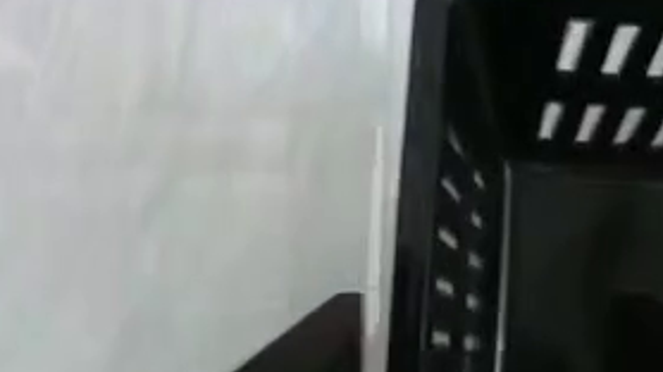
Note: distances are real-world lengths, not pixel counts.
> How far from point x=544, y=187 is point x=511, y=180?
roughly 6 mm
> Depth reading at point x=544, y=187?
roughly 136 mm
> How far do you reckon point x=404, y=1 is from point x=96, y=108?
roughly 62 mm
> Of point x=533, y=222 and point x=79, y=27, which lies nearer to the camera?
point x=533, y=222
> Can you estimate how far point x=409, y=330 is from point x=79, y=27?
roughly 104 mm
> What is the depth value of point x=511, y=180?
roughly 136 mm
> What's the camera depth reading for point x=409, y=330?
roughly 84 mm
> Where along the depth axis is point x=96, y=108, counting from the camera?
roughly 155 mm
